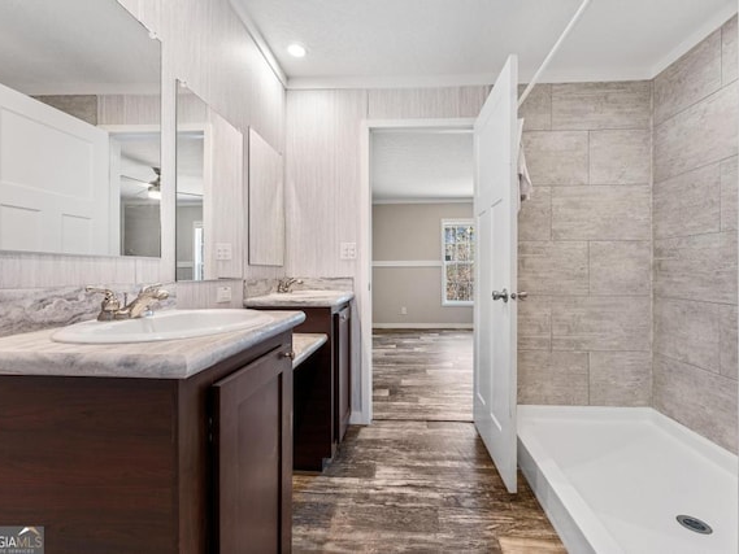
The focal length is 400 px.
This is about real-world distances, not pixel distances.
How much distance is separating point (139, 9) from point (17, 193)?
0.83 meters

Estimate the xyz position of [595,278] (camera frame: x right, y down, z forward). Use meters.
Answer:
(1.50, 0.01, 2.63)

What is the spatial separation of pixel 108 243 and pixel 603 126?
287cm

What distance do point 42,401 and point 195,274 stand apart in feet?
3.26

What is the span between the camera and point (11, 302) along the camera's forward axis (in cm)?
95

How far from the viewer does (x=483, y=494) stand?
1.89 metres

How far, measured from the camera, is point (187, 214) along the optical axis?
164 centimetres

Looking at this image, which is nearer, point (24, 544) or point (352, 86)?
point (24, 544)

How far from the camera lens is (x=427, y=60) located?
2558mm

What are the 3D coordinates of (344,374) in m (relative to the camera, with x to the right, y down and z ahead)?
(-0.15, 0.60, 2.45)

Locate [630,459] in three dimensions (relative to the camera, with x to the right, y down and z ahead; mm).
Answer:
(1434, 1005, 2171)

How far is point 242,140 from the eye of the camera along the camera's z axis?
7.08ft

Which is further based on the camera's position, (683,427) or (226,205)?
(683,427)

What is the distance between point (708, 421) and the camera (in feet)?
7.05

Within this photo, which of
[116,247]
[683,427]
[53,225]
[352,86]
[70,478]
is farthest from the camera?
[352,86]

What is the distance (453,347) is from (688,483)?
369cm

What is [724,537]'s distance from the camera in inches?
61.6

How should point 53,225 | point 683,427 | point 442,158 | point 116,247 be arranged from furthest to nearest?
point 442,158 > point 683,427 > point 116,247 > point 53,225

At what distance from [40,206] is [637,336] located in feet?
10.2

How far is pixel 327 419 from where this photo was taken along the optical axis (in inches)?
82.8

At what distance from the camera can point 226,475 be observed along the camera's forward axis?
2.80ft

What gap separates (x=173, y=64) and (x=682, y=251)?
2.79 metres

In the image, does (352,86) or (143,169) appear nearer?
(143,169)
